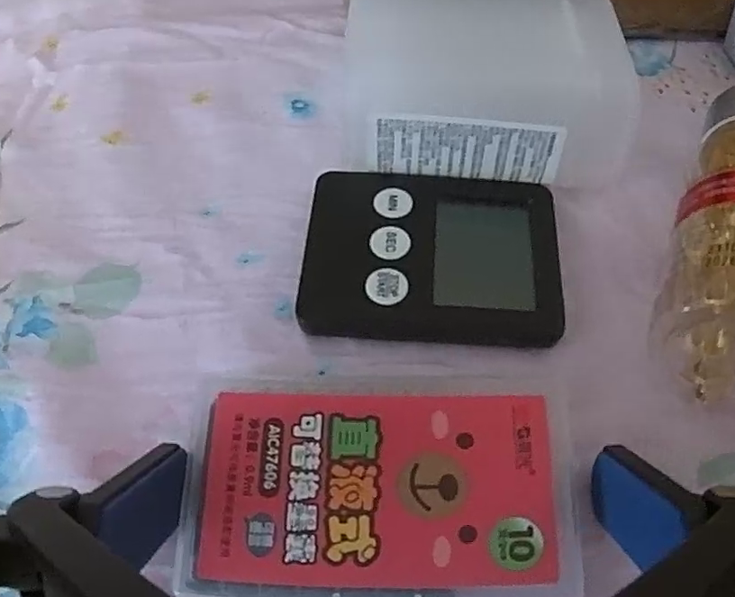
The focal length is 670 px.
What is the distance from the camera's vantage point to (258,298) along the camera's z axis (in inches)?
7.08

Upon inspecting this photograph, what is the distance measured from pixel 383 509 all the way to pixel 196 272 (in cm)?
8.7

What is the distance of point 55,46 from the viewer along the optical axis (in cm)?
24.3

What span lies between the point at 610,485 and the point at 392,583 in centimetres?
4.9

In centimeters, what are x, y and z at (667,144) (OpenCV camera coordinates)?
(10.2, -5.3, 20.9)

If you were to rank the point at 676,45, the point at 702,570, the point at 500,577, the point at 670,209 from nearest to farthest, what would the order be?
the point at 702,570 → the point at 500,577 → the point at 670,209 → the point at 676,45

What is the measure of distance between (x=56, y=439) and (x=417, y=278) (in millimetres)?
102

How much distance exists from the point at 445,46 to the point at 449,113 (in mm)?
21

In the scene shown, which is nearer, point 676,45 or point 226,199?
point 226,199

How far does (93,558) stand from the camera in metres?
0.076

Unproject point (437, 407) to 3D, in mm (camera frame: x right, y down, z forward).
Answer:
(15, 24, 147)

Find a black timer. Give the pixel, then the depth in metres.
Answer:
(432, 256), 0.176 metres

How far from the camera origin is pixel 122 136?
0.214 meters

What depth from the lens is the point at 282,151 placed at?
0.209 meters

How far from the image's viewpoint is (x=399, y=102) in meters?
0.173

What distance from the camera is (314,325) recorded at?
0.168 m

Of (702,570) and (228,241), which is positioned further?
(228,241)

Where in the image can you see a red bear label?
(384,495)

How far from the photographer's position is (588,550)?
0.137 meters

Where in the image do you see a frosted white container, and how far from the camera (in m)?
(485, 85), 0.169 m
